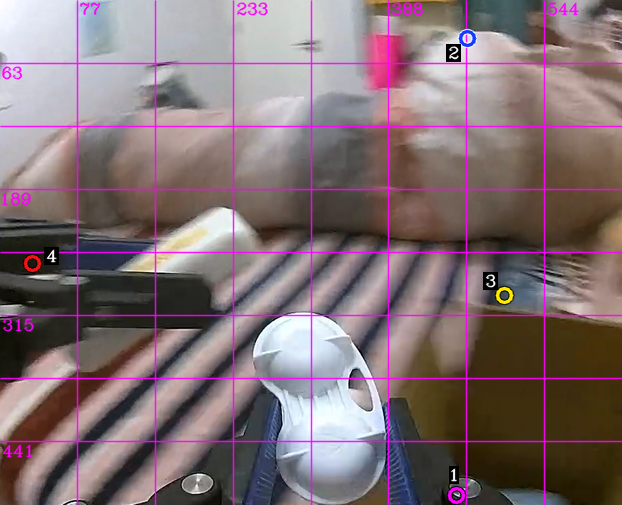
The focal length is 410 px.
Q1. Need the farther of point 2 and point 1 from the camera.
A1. Point 2 is more distant.

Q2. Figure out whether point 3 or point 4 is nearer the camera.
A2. Point 4 sits closer.

